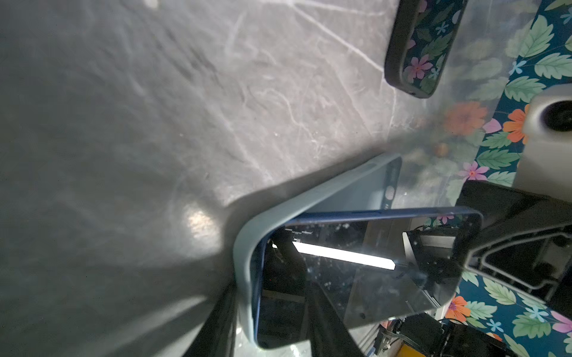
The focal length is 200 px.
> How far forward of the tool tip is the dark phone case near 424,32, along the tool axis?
9.0 cm
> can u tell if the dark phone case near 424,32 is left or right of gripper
right
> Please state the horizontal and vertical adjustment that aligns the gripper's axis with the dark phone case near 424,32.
9.7 cm to the right / 11.0 cm up
